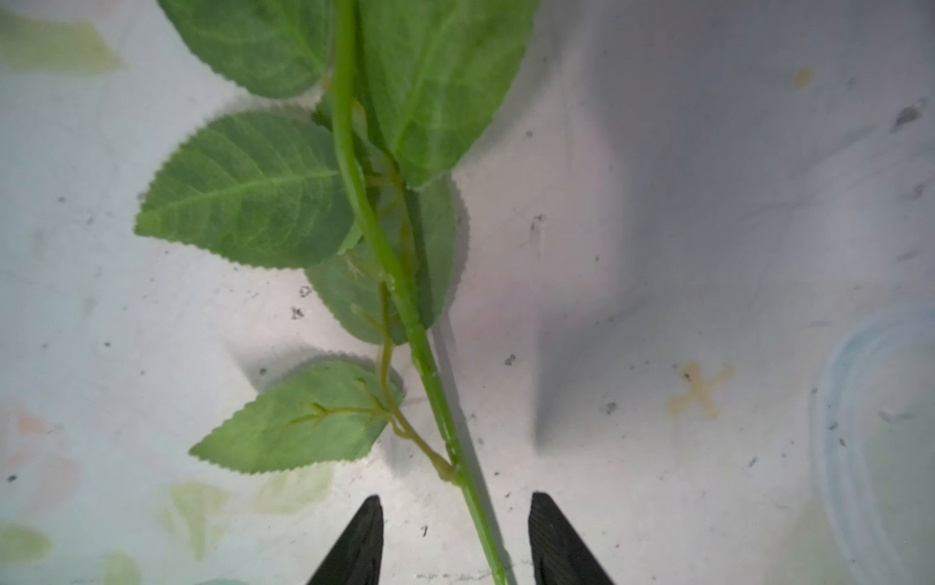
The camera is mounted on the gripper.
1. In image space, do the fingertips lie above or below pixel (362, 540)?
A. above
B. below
A. above
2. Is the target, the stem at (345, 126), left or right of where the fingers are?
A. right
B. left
B. left
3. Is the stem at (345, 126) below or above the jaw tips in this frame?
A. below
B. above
B. above
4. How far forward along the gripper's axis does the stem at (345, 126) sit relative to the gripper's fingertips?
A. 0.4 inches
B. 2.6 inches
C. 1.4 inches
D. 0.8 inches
D. 0.8 inches
